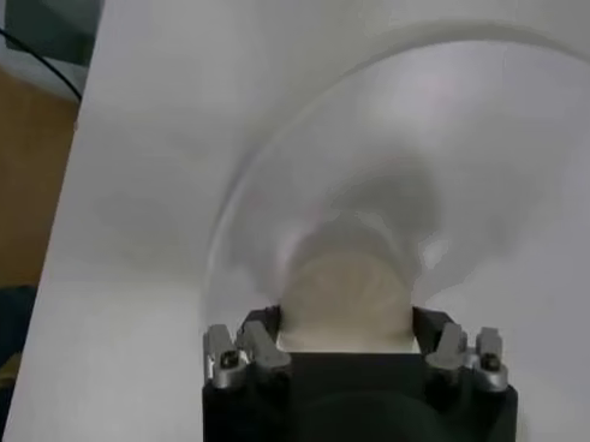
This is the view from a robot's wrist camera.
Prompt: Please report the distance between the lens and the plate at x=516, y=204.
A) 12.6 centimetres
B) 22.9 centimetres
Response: B) 22.9 centimetres

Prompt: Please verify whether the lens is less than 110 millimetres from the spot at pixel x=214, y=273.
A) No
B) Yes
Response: A) No

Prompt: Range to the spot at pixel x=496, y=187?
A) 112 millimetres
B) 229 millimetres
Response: B) 229 millimetres

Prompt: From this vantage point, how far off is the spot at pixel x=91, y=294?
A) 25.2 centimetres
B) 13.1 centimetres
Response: A) 25.2 centimetres

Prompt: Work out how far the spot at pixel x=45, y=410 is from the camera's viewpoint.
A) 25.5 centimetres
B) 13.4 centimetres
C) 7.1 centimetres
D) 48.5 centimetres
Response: A) 25.5 centimetres

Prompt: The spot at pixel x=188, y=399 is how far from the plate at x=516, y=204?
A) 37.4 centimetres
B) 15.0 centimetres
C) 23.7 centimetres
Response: C) 23.7 centimetres

